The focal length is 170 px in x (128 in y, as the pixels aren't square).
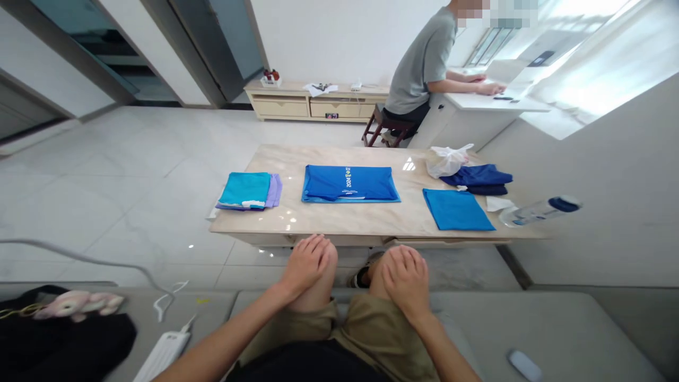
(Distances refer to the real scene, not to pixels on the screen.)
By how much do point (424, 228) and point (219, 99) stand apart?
10.197ft

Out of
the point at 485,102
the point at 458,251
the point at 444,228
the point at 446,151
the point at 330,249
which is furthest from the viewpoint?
the point at 458,251

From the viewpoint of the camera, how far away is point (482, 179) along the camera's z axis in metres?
0.787

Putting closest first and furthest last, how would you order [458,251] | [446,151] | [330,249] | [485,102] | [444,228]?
[330,249]
[444,228]
[446,151]
[485,102]
[458,251]

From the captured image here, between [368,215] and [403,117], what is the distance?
1148 mm

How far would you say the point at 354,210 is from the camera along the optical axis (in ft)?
2.252

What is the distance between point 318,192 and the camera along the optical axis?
73.4 cm

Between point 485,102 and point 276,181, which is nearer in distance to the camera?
point 276,181

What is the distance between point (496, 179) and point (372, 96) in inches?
68.21

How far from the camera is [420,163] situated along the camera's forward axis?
0.932 metres

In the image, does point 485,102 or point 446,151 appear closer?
point 446,151

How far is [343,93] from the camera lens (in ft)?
5.677

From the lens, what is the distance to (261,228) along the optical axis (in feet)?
2.075

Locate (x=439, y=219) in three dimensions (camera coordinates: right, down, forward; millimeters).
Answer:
(419, 151, 673)

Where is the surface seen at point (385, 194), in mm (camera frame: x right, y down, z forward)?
(219, 17, 735)

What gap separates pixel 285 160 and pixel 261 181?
0.235 metres

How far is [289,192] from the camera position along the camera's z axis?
2.440 ft

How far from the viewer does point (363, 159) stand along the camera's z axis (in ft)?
3.041

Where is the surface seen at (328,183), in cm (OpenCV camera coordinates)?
(-3.8, -5.4, 78.6)

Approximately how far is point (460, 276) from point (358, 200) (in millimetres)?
821

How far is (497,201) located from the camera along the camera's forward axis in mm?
756

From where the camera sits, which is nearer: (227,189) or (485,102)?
(227,189)

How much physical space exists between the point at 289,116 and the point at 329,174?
166.2cm
